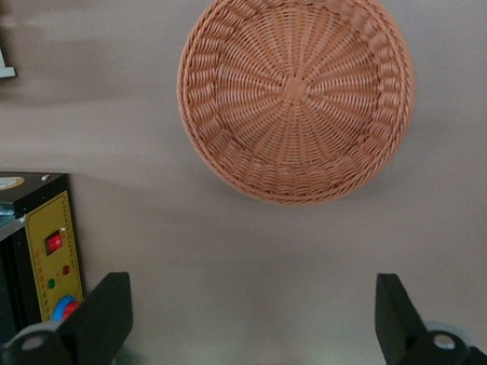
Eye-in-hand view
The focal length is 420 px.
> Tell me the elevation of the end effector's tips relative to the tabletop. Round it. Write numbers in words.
Seventeen inches
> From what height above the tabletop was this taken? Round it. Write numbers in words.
Twenty-three inches
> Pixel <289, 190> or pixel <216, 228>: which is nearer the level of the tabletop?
Pixel <216, 228>
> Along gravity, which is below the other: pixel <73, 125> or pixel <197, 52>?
Pixel <73, 125>
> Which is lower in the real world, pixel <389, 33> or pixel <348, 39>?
Pixel <348, 39>
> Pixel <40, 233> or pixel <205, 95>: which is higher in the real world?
Pixel <40, 233>
